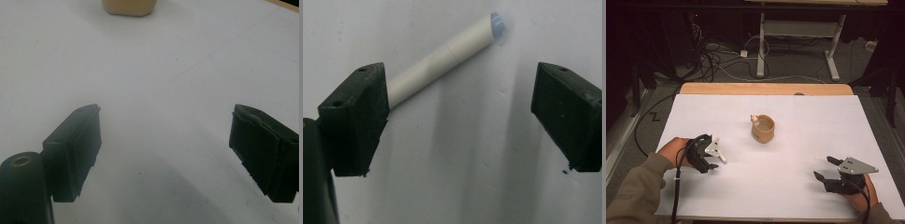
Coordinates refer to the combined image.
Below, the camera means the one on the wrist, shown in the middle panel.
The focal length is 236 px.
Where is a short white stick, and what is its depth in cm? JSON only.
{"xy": [441, 58], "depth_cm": 12.0}
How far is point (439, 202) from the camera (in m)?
0.129
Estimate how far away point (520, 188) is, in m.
0.118
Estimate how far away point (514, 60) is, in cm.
11.7
